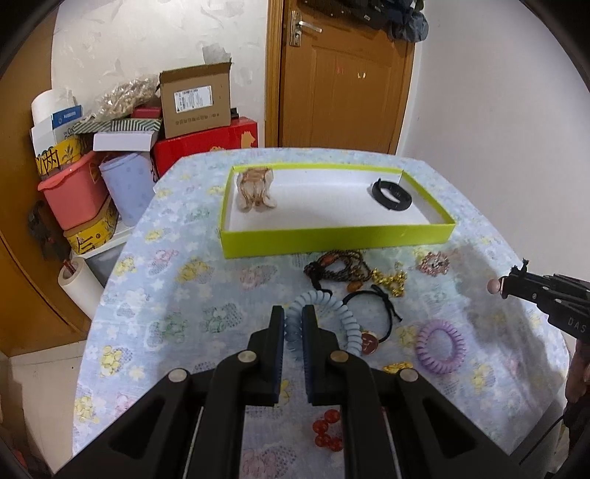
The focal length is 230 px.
Give me the range from the camera to the green tray near column 332, row 239. Reply in plain English.
Answer: The estimated depth of the green tray near column 332, row 239 from the camera is 21.6 cm.
Quick one: depth of the floral tablecloth near column 177, row 294? Reply in plain English.
Answer: The range from the camera to the floral tablecloth near column 177, row 294 is 18.2 cm.
Along the viewing direction, how far away is point column 246, row 130? Reply in plain English.
Answer: In this image, the depth of point column 246, row 130 is roughly 74.8 cm.
I need to know which of point column 120, row 138 and point column 243, row 219 is farther from the camera. Reply in plain English.
Answer: Of point column 120, row 138 and point column 243, row 219, the more remote from the camera is point column 120, row 138.
Can you tell how far point column 260, row 312 is from the camera? Reply in plain English.
Answer: The camera depth at point column 260, row 312 is 17.7 cm.
Which of point column 356, row 132 and point column 202, row 90 is at the greater distance from the camera? Reply in plain English.
Answer: Of the pair point column 356, row 132 and point column 202, row 90, the one farther out is point column 356, row 132.
Please estimate how far the green tray near column 332, row 239 lies from the floral tablecloth near column 177, row 294. Reply in plain English.
Answer: distance from the green tray near column 332, row 239 to the floral tablecloth near column 177, row 294 is roughly 15.4 cm
